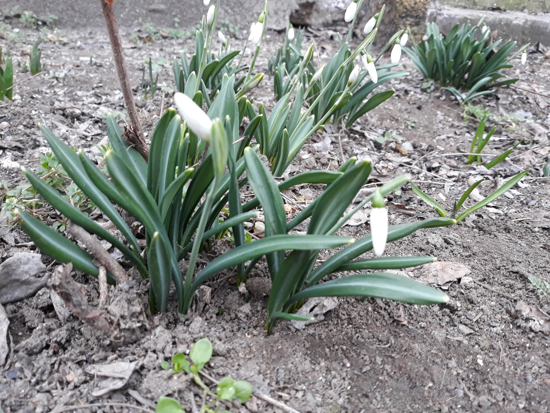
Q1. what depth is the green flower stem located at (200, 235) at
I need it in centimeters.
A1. 26.7 centimeters

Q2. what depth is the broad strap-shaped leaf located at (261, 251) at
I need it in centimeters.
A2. 26.8 centimeters

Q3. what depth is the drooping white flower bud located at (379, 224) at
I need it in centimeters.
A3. 23.9 centimeters

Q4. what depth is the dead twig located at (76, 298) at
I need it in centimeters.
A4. 27.4 centimeters

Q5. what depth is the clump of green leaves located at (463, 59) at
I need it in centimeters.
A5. 78.2 centimeters

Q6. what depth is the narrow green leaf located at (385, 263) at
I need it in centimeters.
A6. 29.0 centimeters

